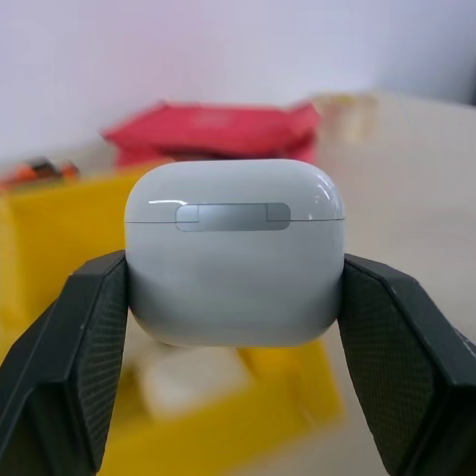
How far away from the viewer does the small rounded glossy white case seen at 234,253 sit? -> 0.089 m
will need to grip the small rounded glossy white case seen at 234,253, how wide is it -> 0.051 m
